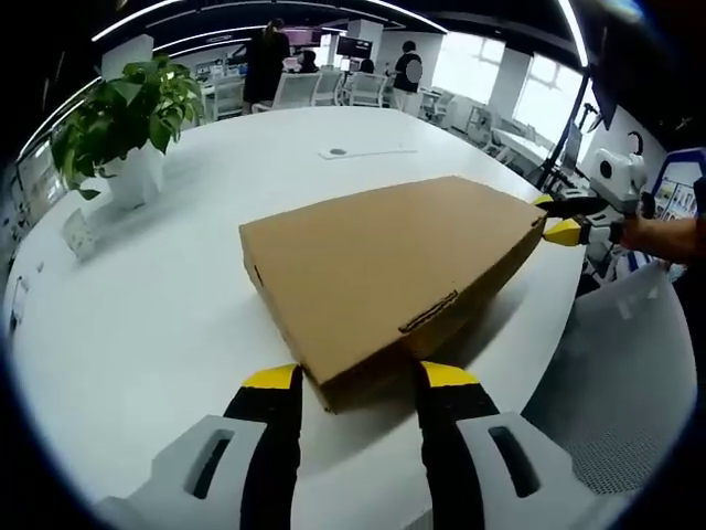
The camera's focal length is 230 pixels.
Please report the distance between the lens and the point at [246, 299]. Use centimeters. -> 23.2 centimeters.
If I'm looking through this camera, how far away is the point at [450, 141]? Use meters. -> 0.800 meters.
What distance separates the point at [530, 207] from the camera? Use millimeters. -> 211 millimeters.
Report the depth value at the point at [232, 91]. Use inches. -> 74.8 inches.
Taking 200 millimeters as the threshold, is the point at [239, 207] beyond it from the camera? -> Yes.
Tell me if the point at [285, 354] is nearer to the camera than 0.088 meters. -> No.
